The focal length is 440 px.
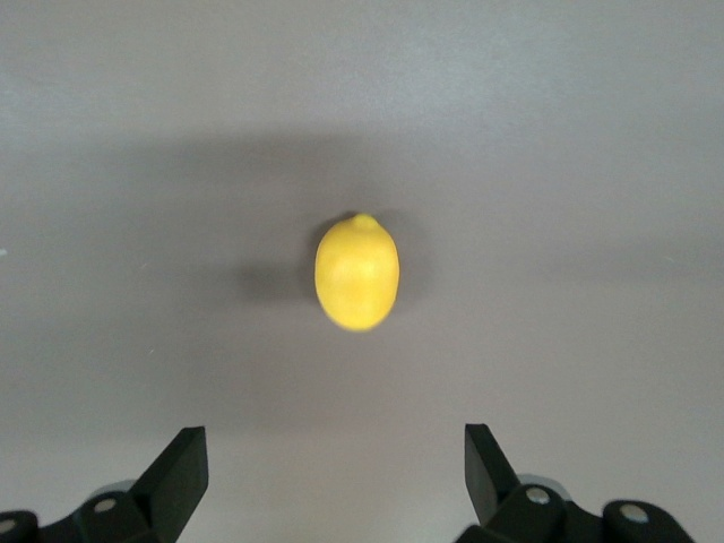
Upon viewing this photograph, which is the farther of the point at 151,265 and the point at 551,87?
the point at 151,265

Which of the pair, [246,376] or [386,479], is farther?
[386,479]

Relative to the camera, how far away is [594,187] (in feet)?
1.128

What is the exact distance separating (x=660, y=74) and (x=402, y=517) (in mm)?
461

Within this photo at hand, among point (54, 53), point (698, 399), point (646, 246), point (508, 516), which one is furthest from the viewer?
point (698, 399)

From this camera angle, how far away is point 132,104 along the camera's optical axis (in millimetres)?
324

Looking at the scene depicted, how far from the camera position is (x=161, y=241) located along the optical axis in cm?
35.9

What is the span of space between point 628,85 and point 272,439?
0.426 meters

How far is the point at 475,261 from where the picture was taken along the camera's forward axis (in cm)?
36.5

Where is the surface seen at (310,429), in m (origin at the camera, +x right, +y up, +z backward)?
(-0.052, -0.150, -0.421)

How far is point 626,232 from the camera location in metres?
0.356

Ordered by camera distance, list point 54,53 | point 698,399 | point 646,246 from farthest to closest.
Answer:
1. point 698,399
2. point 646,246
3. point 54,53

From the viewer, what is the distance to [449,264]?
0.366m

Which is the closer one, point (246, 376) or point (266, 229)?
point (266, 229)

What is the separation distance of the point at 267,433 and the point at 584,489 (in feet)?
1.073

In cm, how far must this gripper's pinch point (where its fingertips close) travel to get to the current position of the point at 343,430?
27.3

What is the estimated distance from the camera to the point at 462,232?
35.6 centimetres

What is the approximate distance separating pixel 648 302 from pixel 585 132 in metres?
0.161

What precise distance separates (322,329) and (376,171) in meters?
0.144

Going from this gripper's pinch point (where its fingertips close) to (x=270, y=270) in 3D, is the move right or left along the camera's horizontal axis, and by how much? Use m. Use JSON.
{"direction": "left", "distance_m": 0.068}

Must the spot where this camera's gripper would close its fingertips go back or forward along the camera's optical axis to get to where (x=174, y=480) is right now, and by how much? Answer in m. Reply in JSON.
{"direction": "back", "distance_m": 0.040}

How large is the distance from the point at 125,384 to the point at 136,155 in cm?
21.1

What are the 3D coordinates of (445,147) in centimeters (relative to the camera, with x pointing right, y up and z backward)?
(6.1, 9.6, -33.4)

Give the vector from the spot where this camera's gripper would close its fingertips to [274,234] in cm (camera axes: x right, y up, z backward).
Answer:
(-6.3, 9.1, -19.4)

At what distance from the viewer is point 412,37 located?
0.309 metres

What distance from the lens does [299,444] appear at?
0.426m

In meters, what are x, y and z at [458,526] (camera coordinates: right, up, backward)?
(0.100, -0.270, -0.462)
